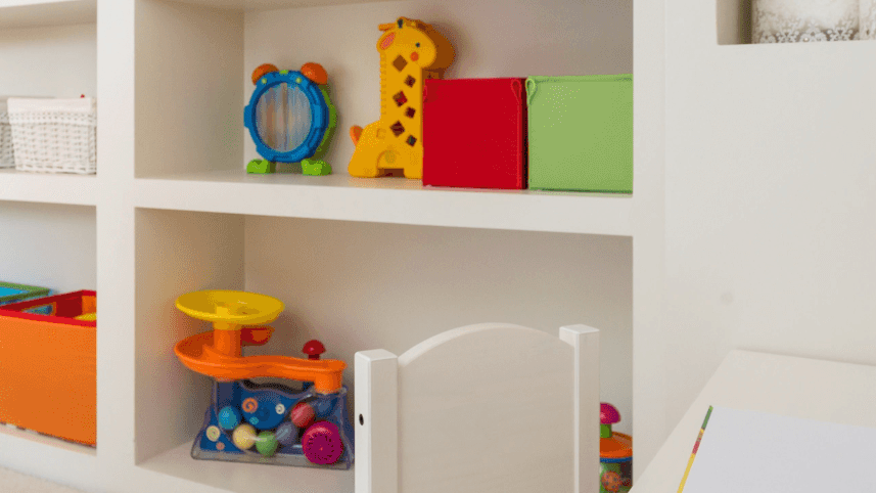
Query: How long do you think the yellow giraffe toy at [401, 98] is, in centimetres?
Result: 26.4 cm.
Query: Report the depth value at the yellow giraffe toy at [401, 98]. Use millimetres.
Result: 1848 mm.
